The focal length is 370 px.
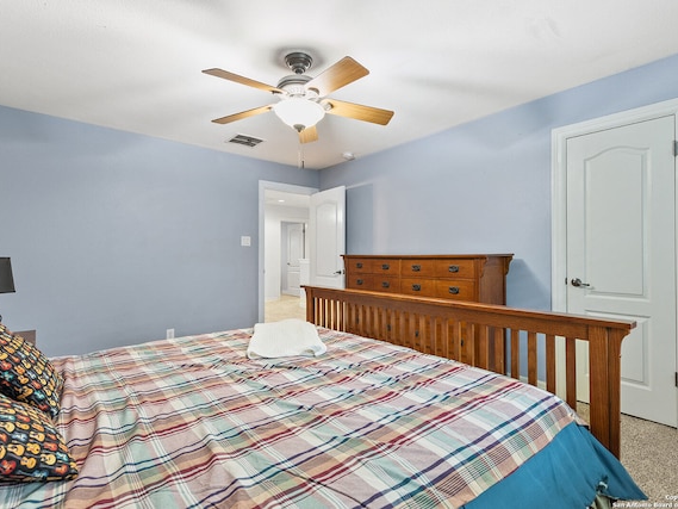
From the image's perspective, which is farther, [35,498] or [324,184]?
[324,184]

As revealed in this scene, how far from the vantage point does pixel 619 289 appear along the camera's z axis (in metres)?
2.55

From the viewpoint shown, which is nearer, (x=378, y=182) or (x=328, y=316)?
(x=328, y=316)

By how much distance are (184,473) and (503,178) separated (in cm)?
309

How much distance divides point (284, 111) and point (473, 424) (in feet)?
5.71

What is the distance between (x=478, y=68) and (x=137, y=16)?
77.5 inches

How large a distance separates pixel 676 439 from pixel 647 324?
2.18 feet

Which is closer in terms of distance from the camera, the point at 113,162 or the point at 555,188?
the point at 555,188

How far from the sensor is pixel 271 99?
9.19ft

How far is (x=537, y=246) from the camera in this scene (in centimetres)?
294

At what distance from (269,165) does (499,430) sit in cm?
402

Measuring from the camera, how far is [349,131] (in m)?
3.57

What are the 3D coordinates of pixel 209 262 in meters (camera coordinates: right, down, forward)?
(-1.43, 0.09, 4.06)

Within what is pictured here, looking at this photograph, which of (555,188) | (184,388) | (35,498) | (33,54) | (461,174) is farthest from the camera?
(461,174)

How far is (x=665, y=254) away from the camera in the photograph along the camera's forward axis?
235 cm

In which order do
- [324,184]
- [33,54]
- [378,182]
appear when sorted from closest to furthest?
[33,54]
[378,182]
[324,184]

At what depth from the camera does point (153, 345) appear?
6.99 feet

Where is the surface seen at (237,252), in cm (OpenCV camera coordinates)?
(-117, -3, 428)

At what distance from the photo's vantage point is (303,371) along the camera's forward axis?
5.45 ft

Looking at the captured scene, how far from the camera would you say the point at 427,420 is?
1.17m

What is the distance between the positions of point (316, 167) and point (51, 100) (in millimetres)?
2847

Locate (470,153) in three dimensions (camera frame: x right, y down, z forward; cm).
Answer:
(118, -92, 338)

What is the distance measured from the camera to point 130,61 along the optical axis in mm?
2249
